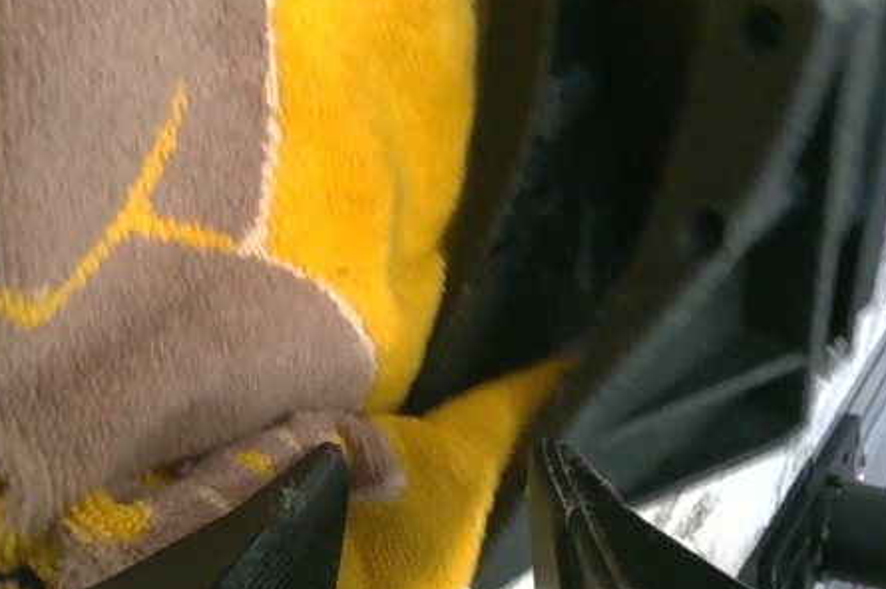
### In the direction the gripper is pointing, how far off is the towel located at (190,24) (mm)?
About 37 mm along the axis.

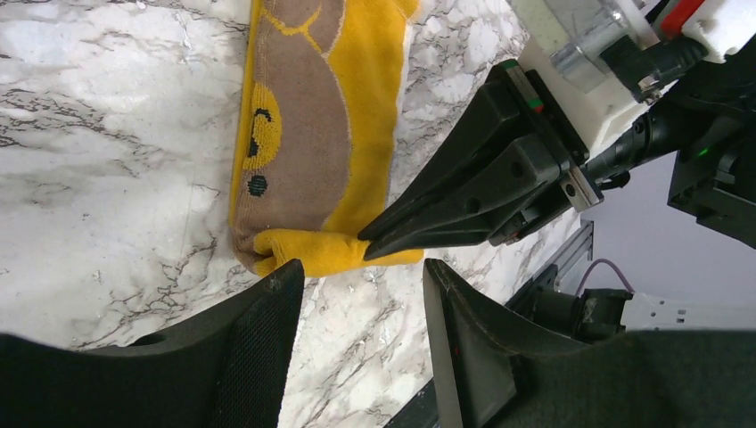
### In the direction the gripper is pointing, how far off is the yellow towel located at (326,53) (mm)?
About 153 mm along the axis.

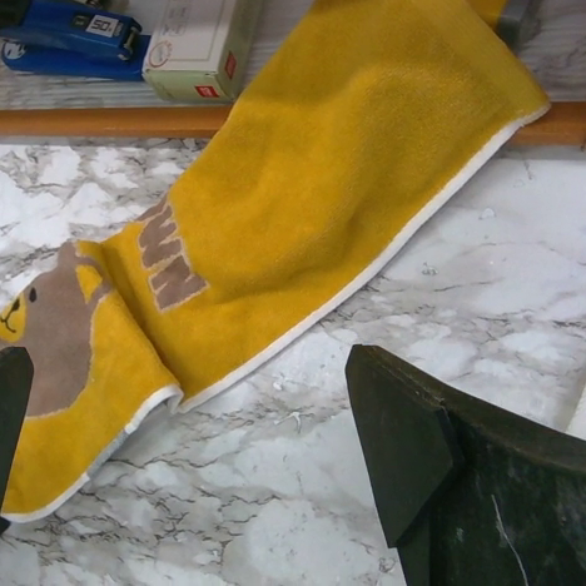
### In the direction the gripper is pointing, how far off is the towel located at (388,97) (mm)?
About 133 mm along the axis.

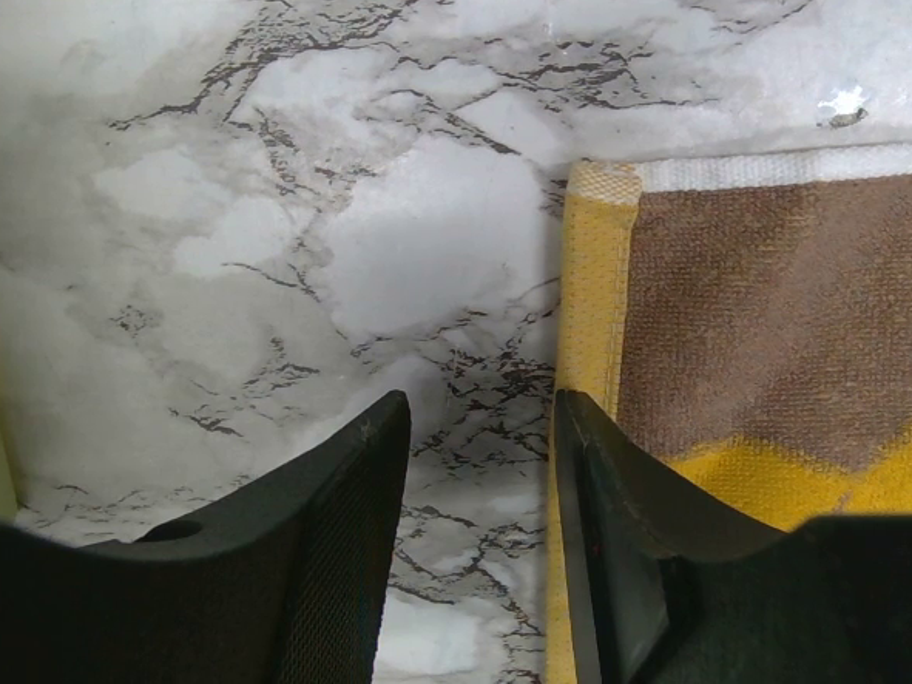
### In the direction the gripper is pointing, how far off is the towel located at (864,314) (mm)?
About 18 mm along the axis.

